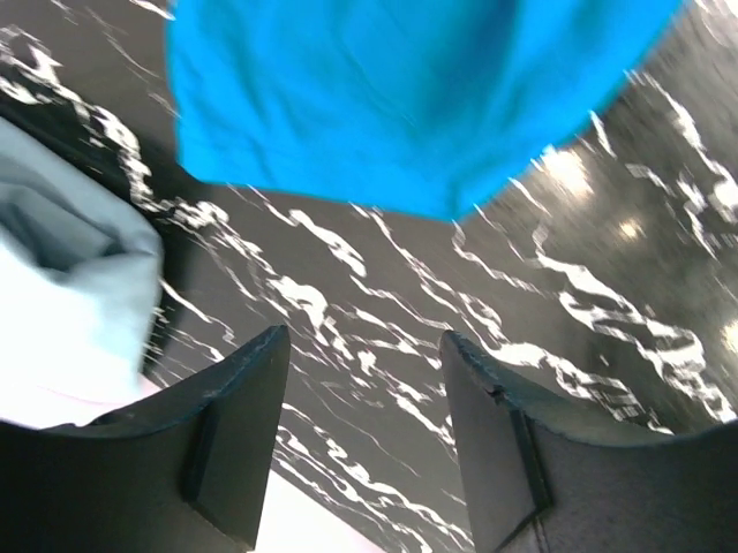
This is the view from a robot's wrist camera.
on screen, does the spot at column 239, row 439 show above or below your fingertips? below
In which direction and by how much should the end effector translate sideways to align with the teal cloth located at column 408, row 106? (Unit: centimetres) right 1.8
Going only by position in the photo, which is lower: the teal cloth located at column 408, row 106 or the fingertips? the fingertips
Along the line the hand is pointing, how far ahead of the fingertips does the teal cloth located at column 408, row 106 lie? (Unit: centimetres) 10.1
